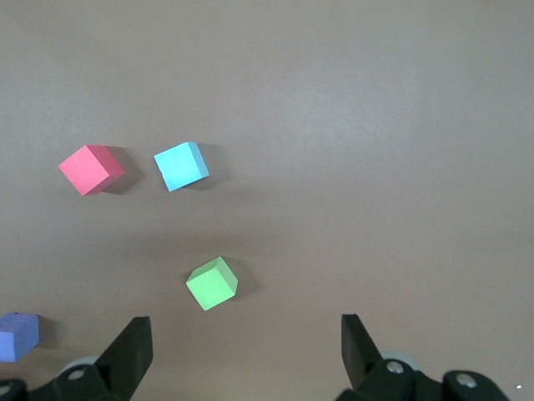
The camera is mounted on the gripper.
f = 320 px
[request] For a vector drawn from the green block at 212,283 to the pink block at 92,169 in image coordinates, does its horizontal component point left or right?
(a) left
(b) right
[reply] (a)
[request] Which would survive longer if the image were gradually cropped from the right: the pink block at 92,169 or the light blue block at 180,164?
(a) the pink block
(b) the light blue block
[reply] (a)
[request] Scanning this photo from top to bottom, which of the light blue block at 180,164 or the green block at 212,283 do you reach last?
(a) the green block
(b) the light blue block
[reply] (a)
